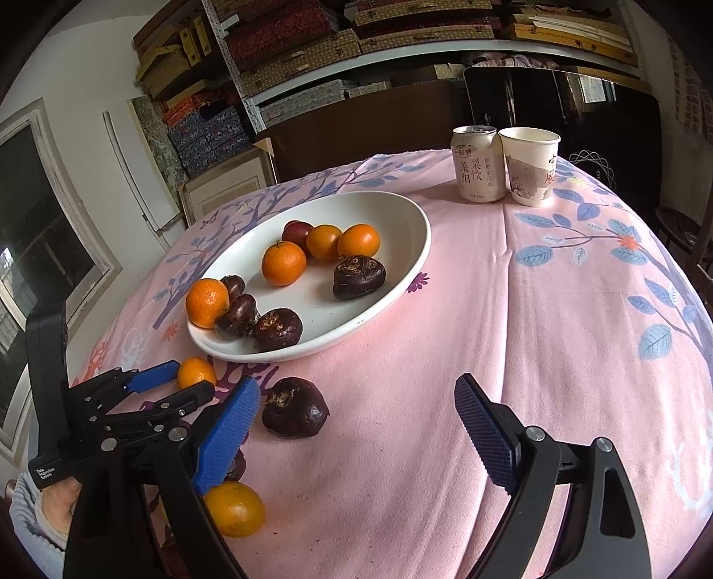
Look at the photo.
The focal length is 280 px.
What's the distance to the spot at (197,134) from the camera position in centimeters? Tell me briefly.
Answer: Approximately 110.0 centimetres.
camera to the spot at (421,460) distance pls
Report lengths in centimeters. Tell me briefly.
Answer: Depth: 12.9 centimetres.
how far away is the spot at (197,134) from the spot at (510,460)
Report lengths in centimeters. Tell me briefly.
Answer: 169.9 centimetres
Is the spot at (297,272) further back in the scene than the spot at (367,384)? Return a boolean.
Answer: true
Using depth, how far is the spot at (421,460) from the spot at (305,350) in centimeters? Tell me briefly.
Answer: Looks like 9.4 centimetres.
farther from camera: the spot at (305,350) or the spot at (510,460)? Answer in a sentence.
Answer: I'd go with the spot at (305,350).
